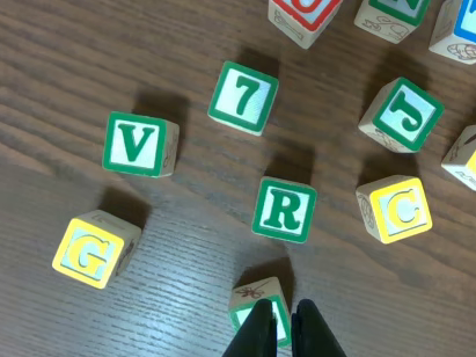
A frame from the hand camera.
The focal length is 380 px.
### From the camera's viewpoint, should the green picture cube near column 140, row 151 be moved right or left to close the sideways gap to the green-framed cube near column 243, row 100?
right

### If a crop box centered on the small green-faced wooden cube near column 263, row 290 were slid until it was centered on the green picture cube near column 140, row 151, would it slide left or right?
left

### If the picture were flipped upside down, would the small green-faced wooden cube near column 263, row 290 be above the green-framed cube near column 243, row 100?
yes

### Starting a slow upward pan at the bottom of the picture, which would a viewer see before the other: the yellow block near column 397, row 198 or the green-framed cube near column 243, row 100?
the yellow block

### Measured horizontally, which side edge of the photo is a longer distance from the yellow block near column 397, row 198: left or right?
left

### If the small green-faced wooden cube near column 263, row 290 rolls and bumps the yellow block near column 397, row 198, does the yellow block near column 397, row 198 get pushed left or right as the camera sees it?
right

